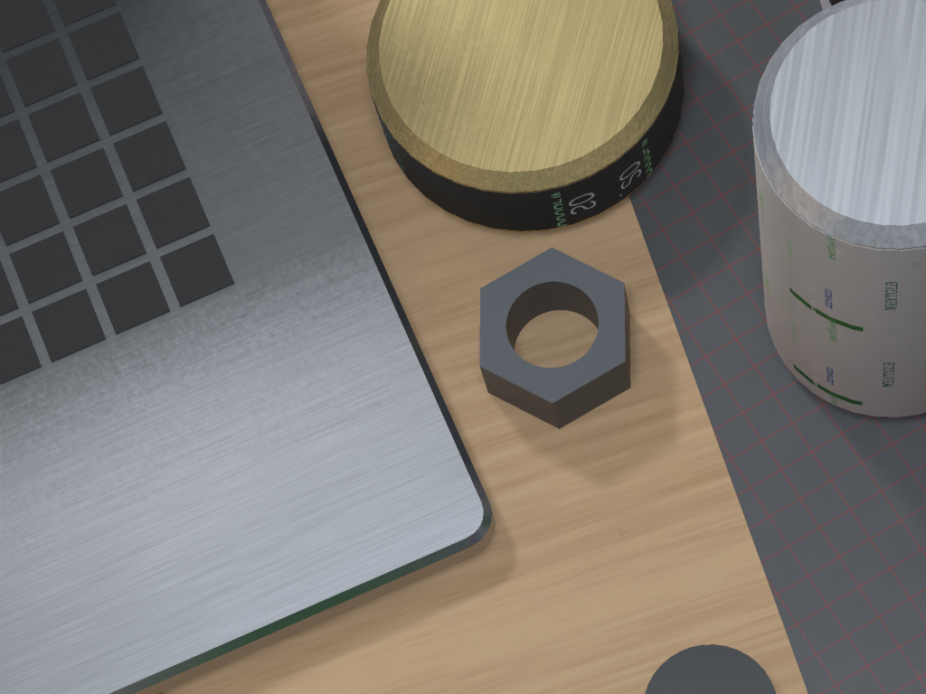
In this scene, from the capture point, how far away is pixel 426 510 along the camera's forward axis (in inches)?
31.16

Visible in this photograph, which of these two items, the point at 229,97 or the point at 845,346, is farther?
the point at 229,97

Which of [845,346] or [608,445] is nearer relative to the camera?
[845,346]

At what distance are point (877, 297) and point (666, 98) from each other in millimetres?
113

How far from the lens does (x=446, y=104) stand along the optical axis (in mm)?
808

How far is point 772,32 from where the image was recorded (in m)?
0.844

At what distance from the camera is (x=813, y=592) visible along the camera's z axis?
78.4 centimetres

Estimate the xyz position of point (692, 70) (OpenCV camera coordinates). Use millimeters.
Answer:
(64, -77, 842)

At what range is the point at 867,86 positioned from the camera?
0.700 metres

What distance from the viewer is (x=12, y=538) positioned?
802mm

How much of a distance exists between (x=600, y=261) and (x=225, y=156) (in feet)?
0.354

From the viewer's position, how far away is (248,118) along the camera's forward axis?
0.839 meters

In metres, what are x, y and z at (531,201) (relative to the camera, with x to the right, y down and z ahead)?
(0.018, -0.039, 0.806)

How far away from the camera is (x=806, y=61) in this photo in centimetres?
70.4

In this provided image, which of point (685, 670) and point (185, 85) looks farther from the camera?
point (185, 85)

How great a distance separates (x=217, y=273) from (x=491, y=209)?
0.077 metres

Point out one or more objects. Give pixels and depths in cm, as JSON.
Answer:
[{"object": "nut", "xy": [534, 298], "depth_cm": 80.9}]

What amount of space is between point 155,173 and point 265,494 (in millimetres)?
100
